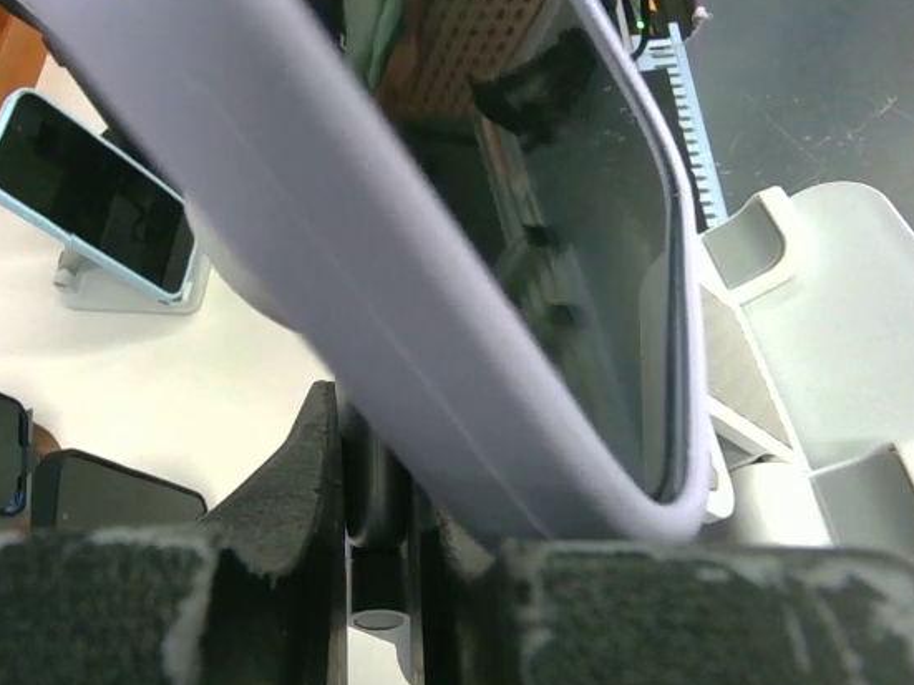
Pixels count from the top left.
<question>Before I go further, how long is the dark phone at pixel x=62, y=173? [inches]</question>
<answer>5.5</answer>
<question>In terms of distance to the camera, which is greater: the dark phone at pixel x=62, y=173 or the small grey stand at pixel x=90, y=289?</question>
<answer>small grey stand</answer>
